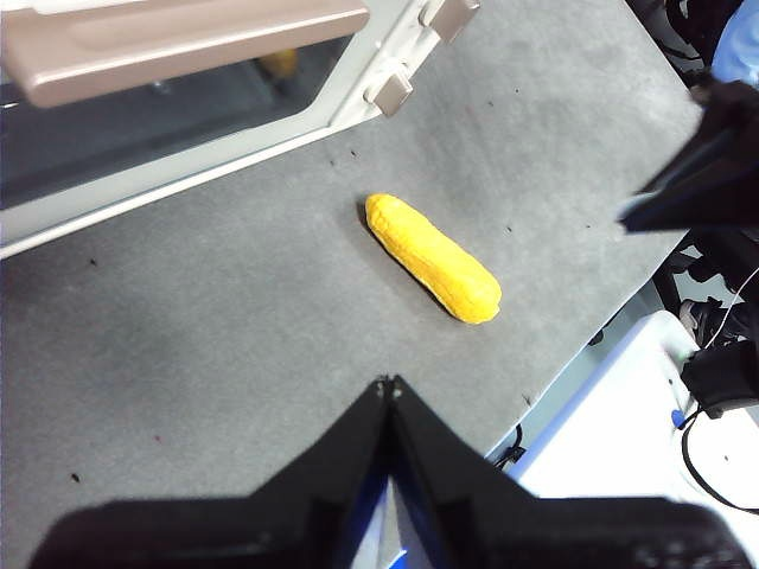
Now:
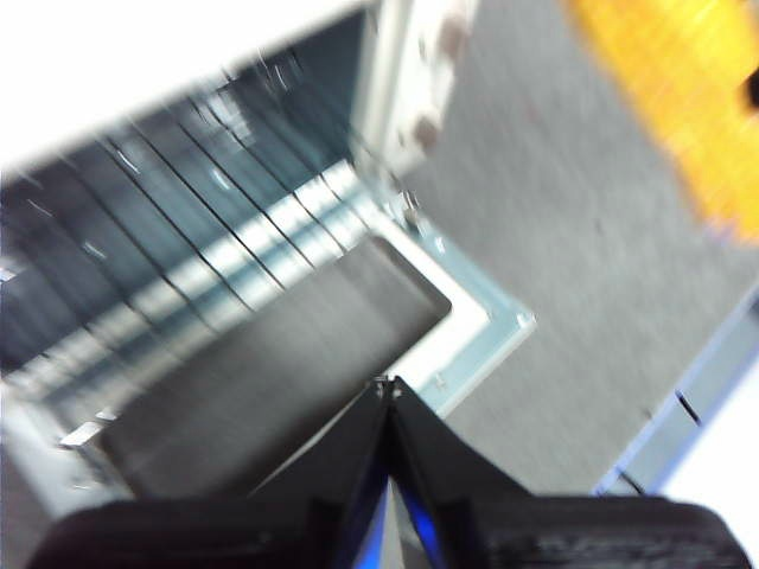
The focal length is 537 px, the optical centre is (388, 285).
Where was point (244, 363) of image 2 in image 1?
[161, 293]
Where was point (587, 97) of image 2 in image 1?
[515, 110]
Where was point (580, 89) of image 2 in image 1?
[511, 100]
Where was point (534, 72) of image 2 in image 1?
[475, 72]
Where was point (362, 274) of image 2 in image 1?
[297, 225]
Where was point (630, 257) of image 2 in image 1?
[531, 262]
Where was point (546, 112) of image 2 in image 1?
[481, 112]
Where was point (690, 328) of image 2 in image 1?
[568, 333]
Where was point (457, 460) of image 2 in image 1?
on the gripper
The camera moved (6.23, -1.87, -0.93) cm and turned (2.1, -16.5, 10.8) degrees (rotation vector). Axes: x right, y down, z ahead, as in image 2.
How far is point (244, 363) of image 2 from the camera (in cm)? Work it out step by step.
In image 1: (161, 293)
Lens distortion: small
Without the rotation = (161, 293) rotated by (-2.1, 16.5, -10.8) degrees = (333, 337)
Disparity in x = 333 - 244 = 89 px
Pixels from centre = 333 - 388 = -55 px
Depth = (focal length · move right - pixels from centre · move ahead) / disparity = (537 · 6.23 - (-55) · (-0.93)) / 89 = (3345.51 - 51.15) / 89 = 3294.36 / 89 = 37.0 cm
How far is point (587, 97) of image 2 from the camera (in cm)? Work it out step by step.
In image 1: (515, 110)
Lens distortion: small
Without the rotation = (515, 110) rotated by (-2.1, 16.5, -10.8) degrees = (653, 76)
Disparity in x = 653 - 587 = 66 px
Pixels from centre = 653 - 388 = 265 px
Depth = (focal length · move right - pixels from centre · move ahead) / disparity = (537 · 6.23 - 265 · (-0.93)) / 66 = (3345.51 - (-246.45)) / 66 = 3591.96 / 66 = 54.4 cm
